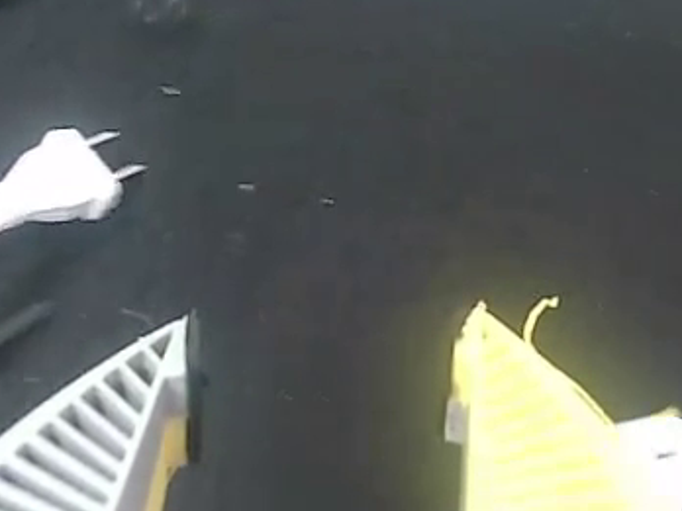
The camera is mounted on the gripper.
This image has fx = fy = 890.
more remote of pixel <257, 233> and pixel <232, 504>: pixel <257, 233>
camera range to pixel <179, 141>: 265 mm
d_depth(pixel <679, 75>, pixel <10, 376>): 98 mm
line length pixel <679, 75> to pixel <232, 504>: 212 mm
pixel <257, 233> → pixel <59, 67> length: 92 mm
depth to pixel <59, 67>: 279 mm
